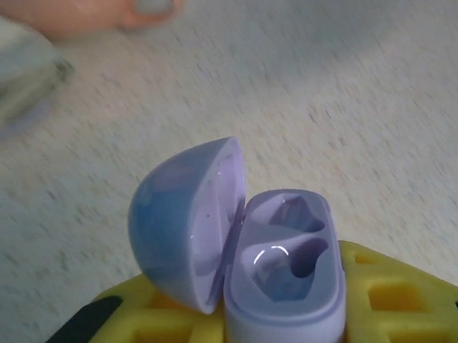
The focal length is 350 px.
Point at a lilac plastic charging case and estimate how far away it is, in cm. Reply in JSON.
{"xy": [267, 254], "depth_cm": 6.6}
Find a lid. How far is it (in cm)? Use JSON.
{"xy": [187, 206], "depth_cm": 5.5}
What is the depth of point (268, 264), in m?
0.066
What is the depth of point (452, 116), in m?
0.340
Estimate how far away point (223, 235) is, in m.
0.070
